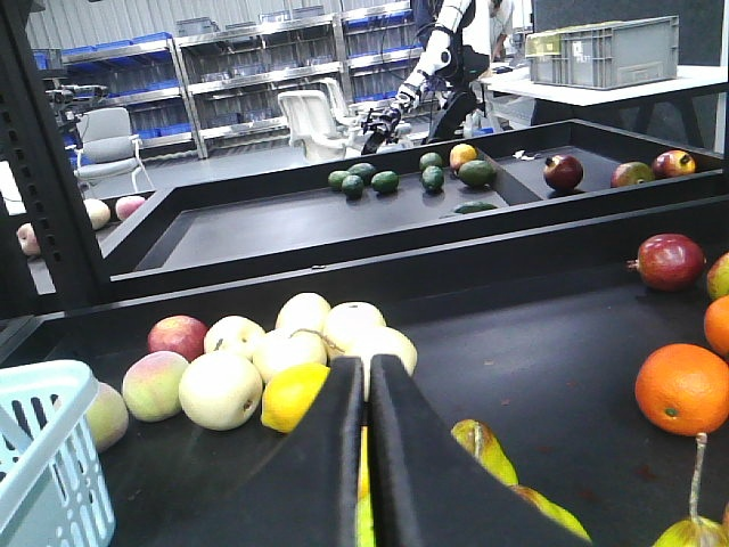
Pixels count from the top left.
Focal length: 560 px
Comparing the point at column 661, row 62 and the point at column 570, row 258, the more distant object is the point at column 661, row 62.
Comparing the point at column 140, row 430 and the point at column 137, row 229, the more distant object is the point at column 137, row 229.
Comparing the point at column 554, row 147 and the point at column 723, row 156, the more distant object is the point at column 554, row 147.
The point at column 554, row 147 and the point at column 221, row 402 sit about 1350 mm from each other.
The point at column 221, row 402 appears at a camera distance of 590 mm.
The point at column 723, row 156 and the point at column 661, row 62 are 1282 mm apart.
